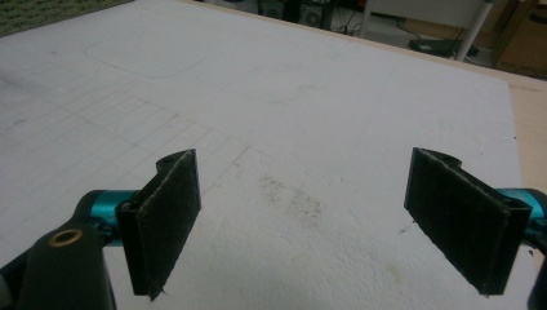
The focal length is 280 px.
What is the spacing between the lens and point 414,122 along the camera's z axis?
0.262 meters

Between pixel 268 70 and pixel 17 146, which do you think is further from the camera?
pixel 268 70

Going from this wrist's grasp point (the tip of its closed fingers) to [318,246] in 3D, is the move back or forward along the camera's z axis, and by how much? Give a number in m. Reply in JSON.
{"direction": "forward", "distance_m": 0.054}

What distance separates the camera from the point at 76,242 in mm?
57

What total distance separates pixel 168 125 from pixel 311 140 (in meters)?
0.124

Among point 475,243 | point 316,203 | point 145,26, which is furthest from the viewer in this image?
point 145,26

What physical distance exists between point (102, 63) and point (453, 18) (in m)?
1.827

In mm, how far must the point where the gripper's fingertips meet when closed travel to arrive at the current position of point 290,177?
93

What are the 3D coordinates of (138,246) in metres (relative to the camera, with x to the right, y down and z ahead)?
(-0.030, 0.021, 0.063)

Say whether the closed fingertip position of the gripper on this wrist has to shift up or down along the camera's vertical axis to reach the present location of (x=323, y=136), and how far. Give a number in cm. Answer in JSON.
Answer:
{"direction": "up", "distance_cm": 2.2}

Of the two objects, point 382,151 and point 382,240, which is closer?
point 382,240

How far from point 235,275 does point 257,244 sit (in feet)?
0.071

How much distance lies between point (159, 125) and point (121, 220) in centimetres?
19.6

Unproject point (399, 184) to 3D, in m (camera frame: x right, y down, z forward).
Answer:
(0.092, 0.022, 0.204)

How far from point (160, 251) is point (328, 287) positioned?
0.352 ft

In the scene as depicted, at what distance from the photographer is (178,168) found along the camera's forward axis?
0.085 metres

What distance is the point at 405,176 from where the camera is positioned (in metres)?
0.210

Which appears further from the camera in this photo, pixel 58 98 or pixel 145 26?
pixel 145 26

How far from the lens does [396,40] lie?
2.167 m

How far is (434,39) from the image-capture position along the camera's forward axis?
2.124m

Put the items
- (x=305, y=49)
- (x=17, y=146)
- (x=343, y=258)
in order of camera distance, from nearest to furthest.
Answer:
1. (x=343, y=258)
2. (x=17, y=146)
3. (x=305, y=49)

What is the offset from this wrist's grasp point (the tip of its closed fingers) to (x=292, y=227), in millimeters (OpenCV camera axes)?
(3, 39, 62)

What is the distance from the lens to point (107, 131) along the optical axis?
0.234 meters

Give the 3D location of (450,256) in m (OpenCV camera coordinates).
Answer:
(0.050, 0.029, 0.078)

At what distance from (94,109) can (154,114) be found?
0.056 m

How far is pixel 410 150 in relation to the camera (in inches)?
9.15

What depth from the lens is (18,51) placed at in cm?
33.6
